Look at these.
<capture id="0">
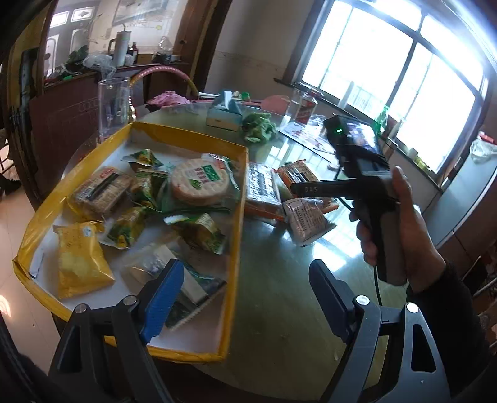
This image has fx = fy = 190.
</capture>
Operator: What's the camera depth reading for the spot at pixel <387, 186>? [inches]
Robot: Roughly 5.8 inches
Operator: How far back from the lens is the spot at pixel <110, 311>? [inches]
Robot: Roughly 2.5 inches
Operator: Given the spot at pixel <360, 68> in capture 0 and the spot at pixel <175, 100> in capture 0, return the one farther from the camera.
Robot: The spot at pixel <360, 68> in capture 0
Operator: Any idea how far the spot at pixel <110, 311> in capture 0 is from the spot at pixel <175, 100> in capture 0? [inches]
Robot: Roughly 25.5 inches
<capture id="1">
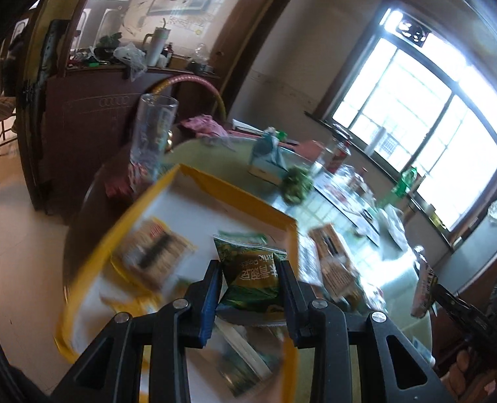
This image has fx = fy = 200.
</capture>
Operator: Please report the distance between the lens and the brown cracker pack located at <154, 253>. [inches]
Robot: Roughly 8.0 inches
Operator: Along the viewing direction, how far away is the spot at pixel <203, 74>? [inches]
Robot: Roughly 48.4 inches
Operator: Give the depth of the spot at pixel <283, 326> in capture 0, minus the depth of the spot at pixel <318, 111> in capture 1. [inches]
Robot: -52.6 inches
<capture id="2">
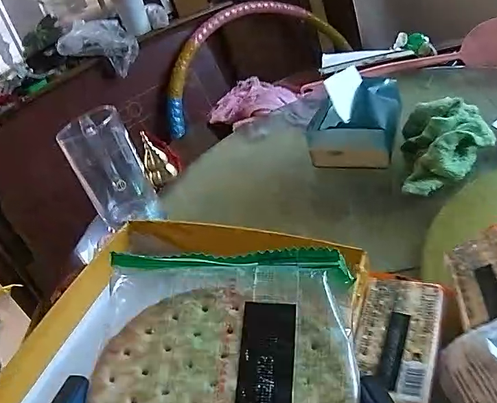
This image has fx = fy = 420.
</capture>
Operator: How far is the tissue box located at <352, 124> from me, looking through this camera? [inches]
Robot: Roughly 16.3 inches
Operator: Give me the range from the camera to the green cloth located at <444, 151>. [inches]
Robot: Roughly 14.9 inches
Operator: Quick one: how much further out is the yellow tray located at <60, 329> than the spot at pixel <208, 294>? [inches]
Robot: Roughly 8.0 inches
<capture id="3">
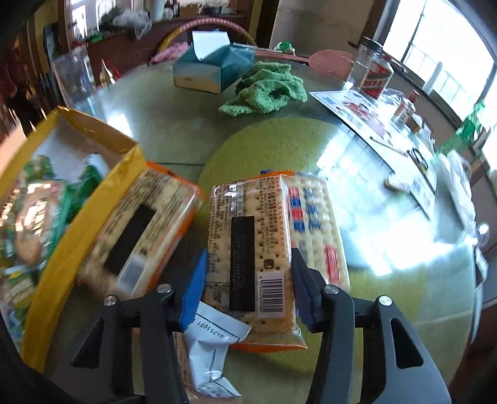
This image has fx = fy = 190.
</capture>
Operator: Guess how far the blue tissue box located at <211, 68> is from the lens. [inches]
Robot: Roughly 8.3 inches
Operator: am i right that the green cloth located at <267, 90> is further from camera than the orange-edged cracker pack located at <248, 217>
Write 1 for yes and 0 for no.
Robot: 1
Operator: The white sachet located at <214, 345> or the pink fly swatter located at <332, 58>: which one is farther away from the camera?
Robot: The pink fly swatter
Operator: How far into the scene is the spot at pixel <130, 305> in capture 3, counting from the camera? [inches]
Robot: Roughly 2.5 inches
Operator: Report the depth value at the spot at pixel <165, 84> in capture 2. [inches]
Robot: Roughly 51.3 inches
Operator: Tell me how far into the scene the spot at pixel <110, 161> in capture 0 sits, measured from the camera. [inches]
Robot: Roughly 9.6 inches
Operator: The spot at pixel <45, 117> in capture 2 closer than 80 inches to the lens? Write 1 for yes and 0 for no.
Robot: 1
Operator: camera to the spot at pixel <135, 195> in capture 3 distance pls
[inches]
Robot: Roughly 5.1 inches
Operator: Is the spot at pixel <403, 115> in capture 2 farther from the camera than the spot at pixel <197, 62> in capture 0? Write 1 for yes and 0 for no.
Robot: 0
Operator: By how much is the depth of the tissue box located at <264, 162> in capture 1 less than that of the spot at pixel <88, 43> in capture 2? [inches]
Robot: 28.2 inches
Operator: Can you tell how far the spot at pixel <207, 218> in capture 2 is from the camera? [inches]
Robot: Roughly 17.4 inches
